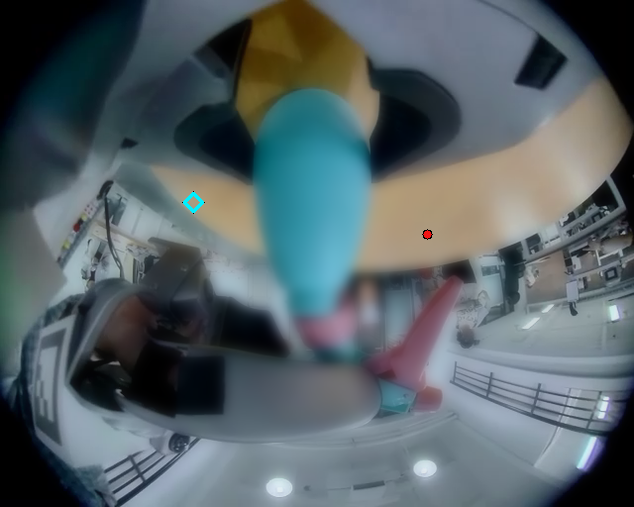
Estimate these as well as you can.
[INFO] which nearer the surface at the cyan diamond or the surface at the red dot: the surface at the cyan diamond
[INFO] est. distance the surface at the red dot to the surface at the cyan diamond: 434 millimeters
